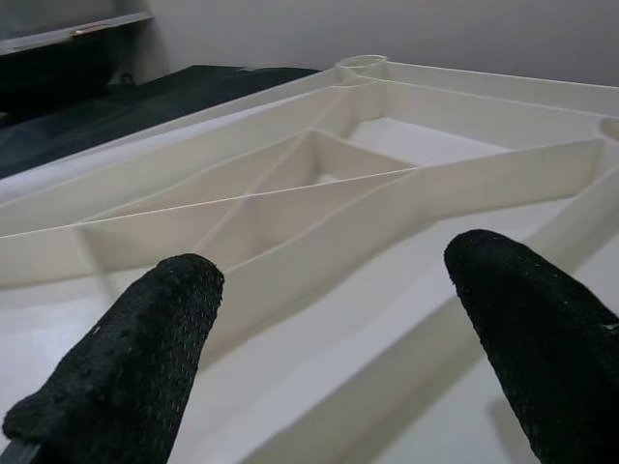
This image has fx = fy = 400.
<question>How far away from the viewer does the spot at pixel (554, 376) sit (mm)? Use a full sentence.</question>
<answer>From where the picture was taken, the spot at pixel (554, 376) is about 65 mm away.</answer>
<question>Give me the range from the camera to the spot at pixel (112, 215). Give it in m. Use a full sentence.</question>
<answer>From the viewpoint of this photo, the spot at pixel (112, 215) is 0.248 m away.</answer>
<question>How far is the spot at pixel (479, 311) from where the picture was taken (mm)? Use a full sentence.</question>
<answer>The z-distance from the camera to the spot at pixel (479, 311) is 89 mm.</answer>
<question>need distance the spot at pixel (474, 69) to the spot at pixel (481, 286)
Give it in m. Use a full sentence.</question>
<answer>The direct distance between the spot at pixel (474, 69) and the spot at pixel (481, 286) works out to 0.405 m.</answer>
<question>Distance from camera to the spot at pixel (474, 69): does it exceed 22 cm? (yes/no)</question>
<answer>Yes</answer>
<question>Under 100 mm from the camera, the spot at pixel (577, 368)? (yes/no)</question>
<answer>Yes</answer>
